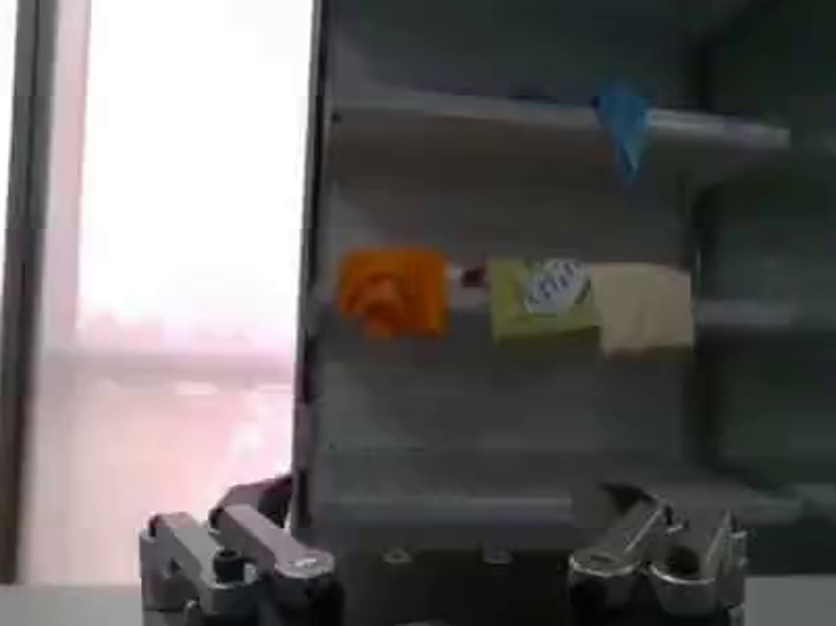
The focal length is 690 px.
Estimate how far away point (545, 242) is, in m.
1.614
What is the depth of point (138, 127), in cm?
169.2
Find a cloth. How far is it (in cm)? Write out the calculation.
Position in the image: (394, 279)
Edge pixels: (337, 293), (446, 293)
Apparent size = 446 - 337 = 109 px
Real size: about 18.3 cm
Depth = focal length * real size / apparent size = 690 * 18.3 / 109 = 115.8 cm
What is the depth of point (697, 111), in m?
1.614
